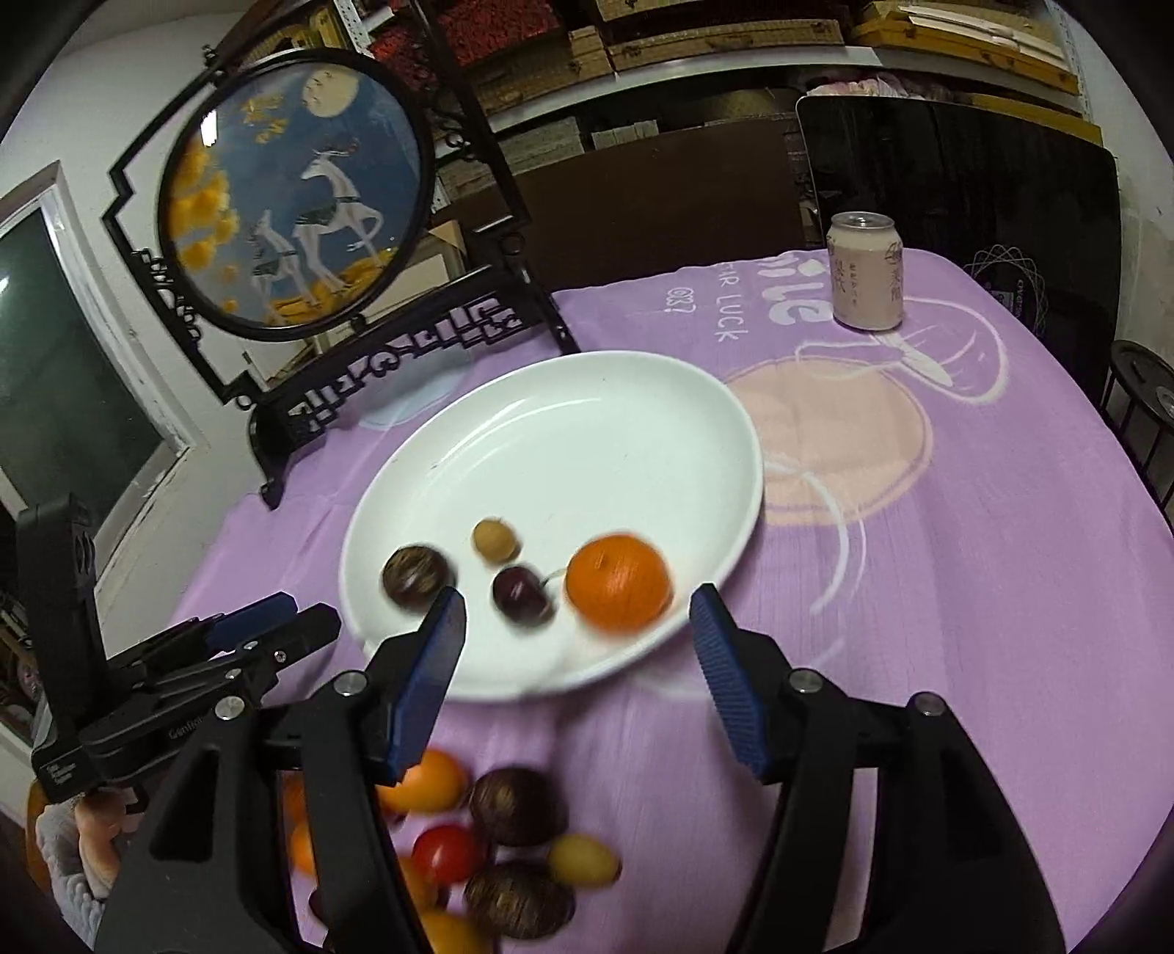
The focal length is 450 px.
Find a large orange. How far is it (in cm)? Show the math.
Pixel: (617, 581)
Edges: (581, 615), (656, 551)
Apparent size = √((656 - 581)² + (615 - 551)²) = 99 px
Real size ≈ 4.3 cm
Depth = focal length · real size / apparent size = 450 · 4.3 / 99 = 19.5 cm
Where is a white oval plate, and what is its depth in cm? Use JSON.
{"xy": [572, 448], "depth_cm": 30.8}
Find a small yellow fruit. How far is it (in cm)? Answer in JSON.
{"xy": [580, 859], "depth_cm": 12.0}
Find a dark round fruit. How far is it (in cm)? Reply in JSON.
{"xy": [519, 809], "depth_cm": 14.1}
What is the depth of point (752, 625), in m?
0.186
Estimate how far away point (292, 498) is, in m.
0.424
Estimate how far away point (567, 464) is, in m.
0.299
